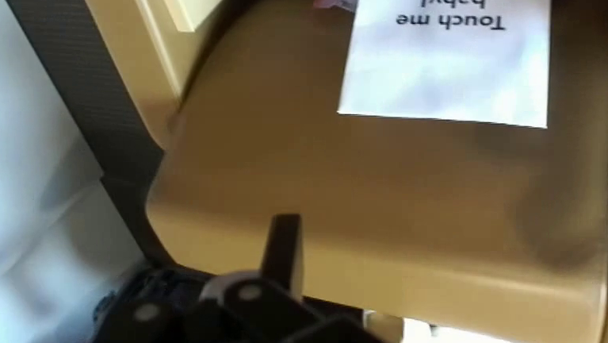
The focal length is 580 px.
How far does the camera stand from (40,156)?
2.45 meters

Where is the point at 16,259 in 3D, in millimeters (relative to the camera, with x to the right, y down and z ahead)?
(-1141, 352, 2427)

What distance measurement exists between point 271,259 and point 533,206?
1.641 ft

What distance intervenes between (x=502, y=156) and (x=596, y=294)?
0.17 meters

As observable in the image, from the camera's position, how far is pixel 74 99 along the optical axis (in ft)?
8.11

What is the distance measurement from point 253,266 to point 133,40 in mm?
359

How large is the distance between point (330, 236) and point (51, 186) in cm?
216.0

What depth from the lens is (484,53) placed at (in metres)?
0.65

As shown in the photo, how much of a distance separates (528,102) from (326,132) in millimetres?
230

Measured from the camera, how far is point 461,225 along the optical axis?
58.4 cm

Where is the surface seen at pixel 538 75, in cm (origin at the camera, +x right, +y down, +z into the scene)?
(26.0, -10.7, 62.7)

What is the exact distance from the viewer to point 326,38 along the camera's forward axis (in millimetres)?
778

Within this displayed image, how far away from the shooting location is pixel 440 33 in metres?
0.68

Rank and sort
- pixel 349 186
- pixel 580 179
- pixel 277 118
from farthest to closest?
pixel 277 118
pixel 349 186
pixel 580 179

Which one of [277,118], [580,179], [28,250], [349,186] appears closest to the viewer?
[580,179]

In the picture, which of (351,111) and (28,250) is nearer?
(351,111)

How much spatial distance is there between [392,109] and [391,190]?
0.313 feet

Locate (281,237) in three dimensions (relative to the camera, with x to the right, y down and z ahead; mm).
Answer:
(-5, 16, 143)

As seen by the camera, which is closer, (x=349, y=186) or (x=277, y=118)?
(x=349, y=186)

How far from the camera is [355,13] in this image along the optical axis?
78.8 cm

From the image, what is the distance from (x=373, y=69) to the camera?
68.1 cm

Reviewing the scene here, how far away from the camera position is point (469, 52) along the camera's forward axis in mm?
658
